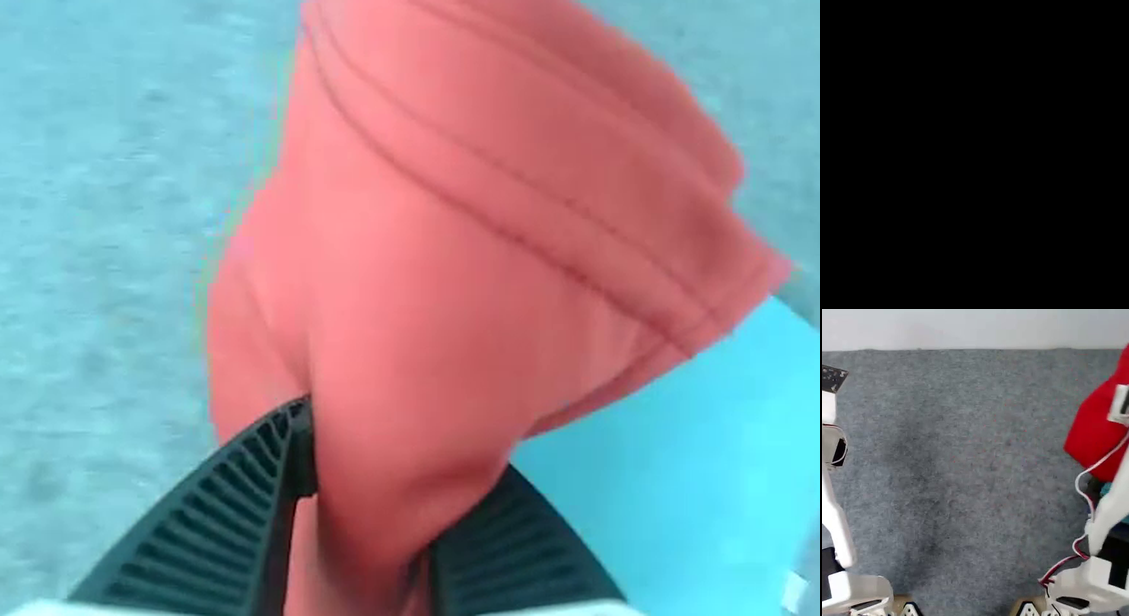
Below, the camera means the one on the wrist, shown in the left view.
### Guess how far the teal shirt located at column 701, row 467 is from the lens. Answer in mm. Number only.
239

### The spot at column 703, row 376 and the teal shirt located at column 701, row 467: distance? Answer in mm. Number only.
33

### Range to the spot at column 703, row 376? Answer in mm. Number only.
243

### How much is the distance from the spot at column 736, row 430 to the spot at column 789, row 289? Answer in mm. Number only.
136

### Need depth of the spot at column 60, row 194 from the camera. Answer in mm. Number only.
345

